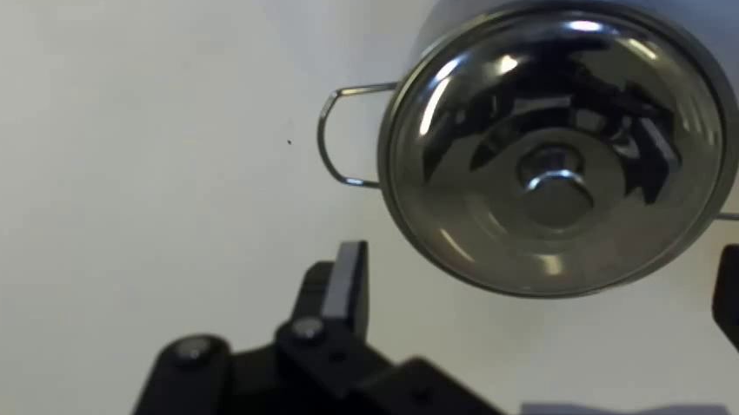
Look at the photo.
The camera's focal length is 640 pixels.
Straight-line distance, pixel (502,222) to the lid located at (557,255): 0.7 inches.
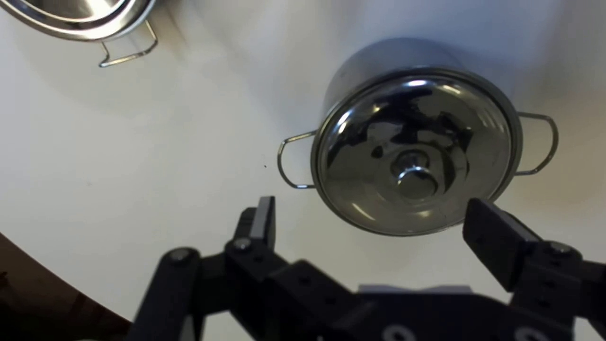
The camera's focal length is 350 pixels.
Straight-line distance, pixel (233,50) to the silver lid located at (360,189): 4.8 inches.
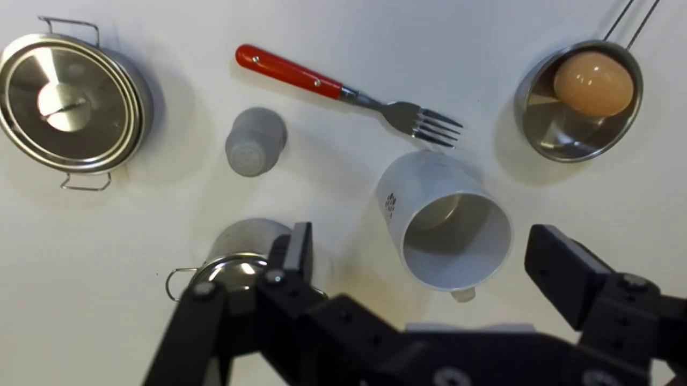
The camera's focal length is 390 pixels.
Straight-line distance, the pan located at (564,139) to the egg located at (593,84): 2.2 inches.
